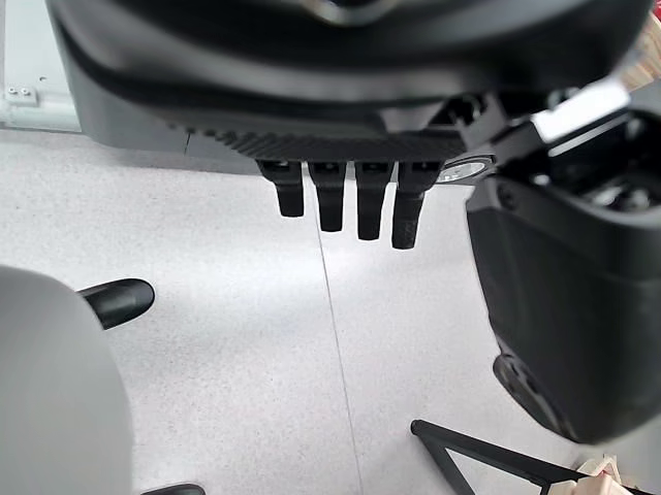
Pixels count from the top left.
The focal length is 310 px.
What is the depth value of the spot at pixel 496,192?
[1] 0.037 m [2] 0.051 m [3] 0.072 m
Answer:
[3]
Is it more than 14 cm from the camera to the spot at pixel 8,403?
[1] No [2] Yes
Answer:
[2]
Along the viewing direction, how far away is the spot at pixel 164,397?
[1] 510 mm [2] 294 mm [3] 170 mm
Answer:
[1]
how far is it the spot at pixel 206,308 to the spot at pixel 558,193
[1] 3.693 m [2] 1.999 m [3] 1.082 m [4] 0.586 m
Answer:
[4]
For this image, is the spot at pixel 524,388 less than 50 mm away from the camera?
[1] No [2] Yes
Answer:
[1]
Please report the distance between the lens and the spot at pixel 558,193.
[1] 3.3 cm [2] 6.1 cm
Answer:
[2]
